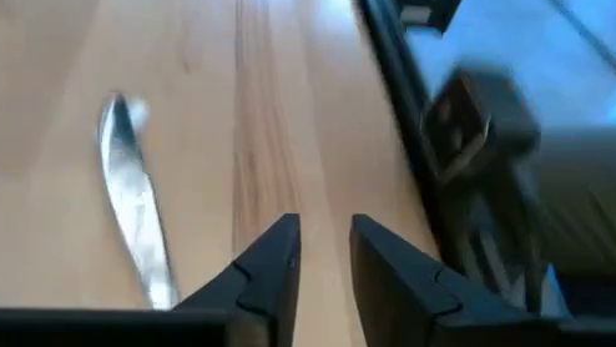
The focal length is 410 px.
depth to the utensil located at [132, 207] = 7 in
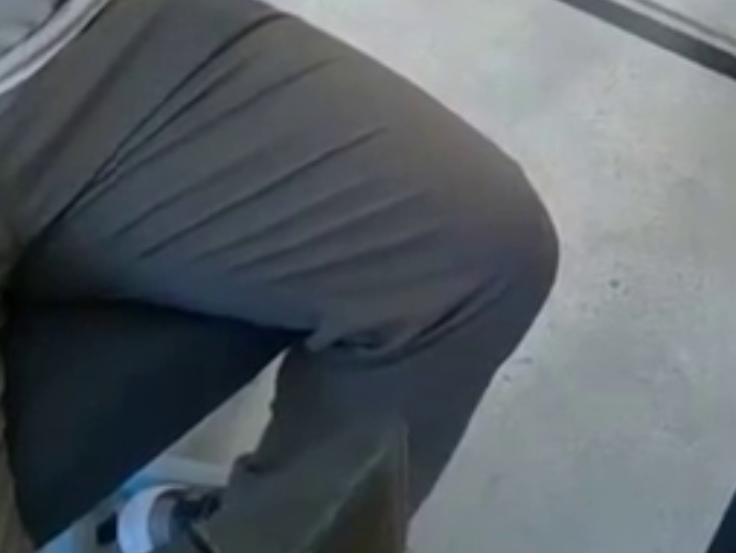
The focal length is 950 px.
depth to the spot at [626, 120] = 63 in
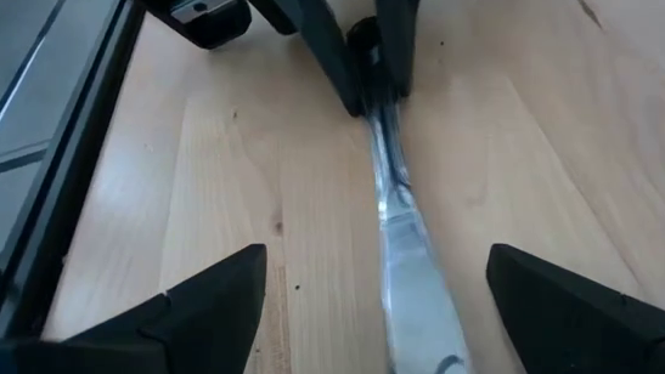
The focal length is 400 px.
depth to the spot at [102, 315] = 5 in
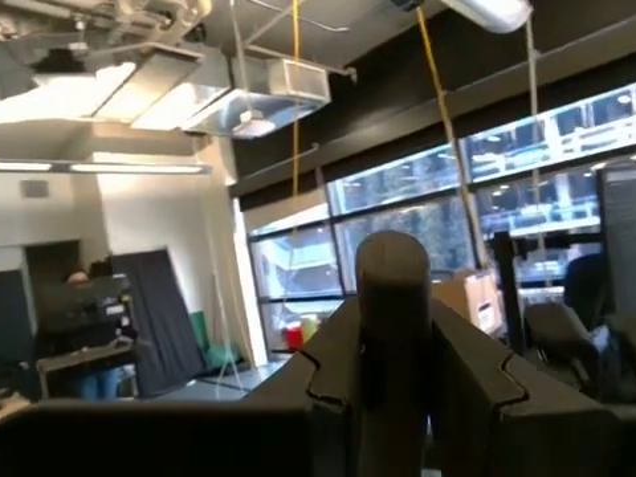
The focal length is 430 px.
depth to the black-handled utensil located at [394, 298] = 3 in
